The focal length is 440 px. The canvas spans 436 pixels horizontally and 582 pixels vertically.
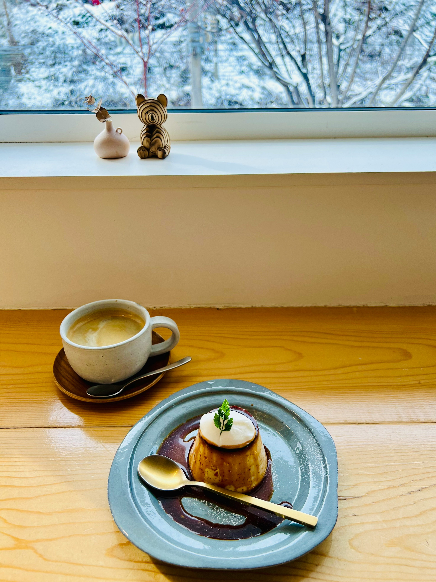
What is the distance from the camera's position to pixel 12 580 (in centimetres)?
46

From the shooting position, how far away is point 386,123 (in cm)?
104

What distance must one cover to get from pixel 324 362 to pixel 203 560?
1.33ft

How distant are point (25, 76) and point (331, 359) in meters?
0.91

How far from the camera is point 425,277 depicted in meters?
0.91

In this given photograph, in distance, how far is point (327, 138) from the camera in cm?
105

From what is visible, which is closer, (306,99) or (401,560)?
(401,560)

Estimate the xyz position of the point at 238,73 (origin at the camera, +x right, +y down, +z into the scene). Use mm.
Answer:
(48, -499, 1005)

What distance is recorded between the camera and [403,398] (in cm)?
69

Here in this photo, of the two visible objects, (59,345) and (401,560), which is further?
(59,345)

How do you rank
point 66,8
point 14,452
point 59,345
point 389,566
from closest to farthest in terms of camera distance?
1. point 389,566
2. point 14,452
3. point 59,345
4. point 66,8

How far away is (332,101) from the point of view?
104 centimetres

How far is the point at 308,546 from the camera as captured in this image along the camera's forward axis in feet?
1.47

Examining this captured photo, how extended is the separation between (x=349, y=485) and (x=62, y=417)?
42cm

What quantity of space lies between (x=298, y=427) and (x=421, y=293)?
0.50 metres

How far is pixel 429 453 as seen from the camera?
596mm

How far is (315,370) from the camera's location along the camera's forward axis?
74cm

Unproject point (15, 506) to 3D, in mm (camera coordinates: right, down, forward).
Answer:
(-248, 262, 533)

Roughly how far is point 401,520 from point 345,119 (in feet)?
2.82

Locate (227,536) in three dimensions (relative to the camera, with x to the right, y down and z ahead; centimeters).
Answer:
(1, 27, 48)

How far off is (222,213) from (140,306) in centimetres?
25

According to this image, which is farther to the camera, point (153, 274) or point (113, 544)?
point (153, 274)

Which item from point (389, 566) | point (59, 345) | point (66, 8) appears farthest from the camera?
point (66, 8)
